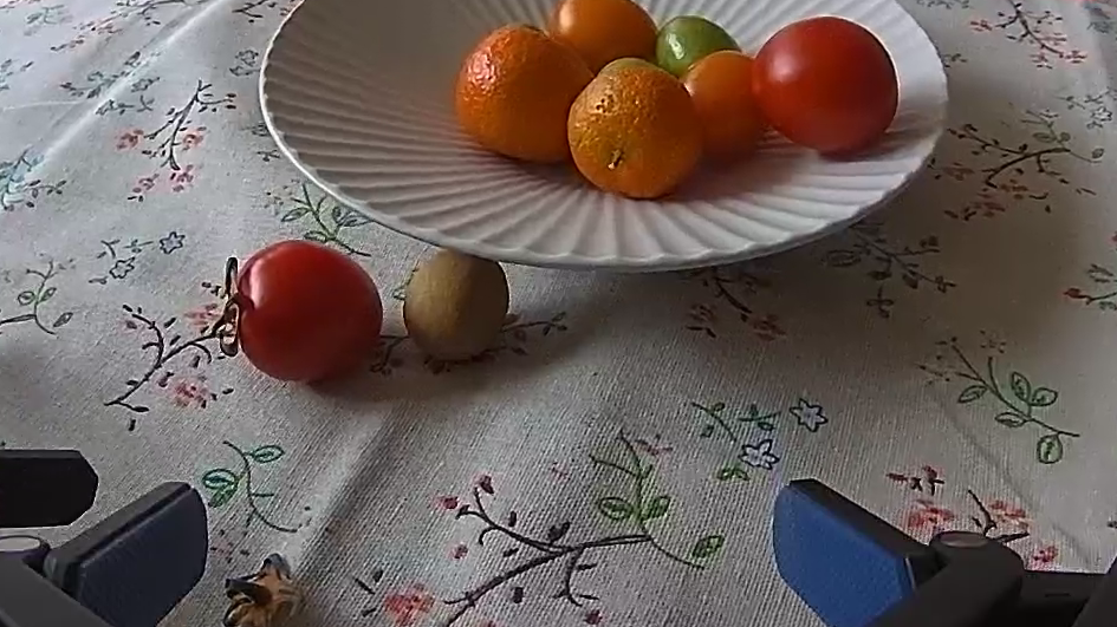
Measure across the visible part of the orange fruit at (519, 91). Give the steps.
Real size ≈ 3.8 cm
Edge pixels: (502, 155), (536, 29)
Size in the image = √((536 - 502)² + (155 - 29)²) = 131 px
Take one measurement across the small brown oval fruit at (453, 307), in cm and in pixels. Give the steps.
Real size ≈ 2.5 cm
Edge pixels: (404, 293), (504, 322)
Size in the image = √((504 - 404)² + (322 - 293)²) = 104 px
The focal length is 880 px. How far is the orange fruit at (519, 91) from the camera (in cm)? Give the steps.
Distance from the camera = focal length · real size / size in the image = 880 · 3.8 / 131 = 25.5 cm
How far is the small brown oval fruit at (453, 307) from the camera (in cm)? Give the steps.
Distance from the camera = focal length · real size / size in the image = 880 · 2.5 / 104 = 21.2 cm
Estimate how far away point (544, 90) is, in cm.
23.8
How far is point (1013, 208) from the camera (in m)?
0.235
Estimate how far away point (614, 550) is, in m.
0.175
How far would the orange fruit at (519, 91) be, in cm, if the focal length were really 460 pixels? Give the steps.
Distance from the camera = focal length · real size / size in the image = 460 · 3.8 / 131 = 13.3 cm
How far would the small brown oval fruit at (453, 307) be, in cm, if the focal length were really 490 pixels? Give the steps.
Distance from the camera = focal length · real size / size in the image = 490 · 2.5 / 104 = 11.8 cm
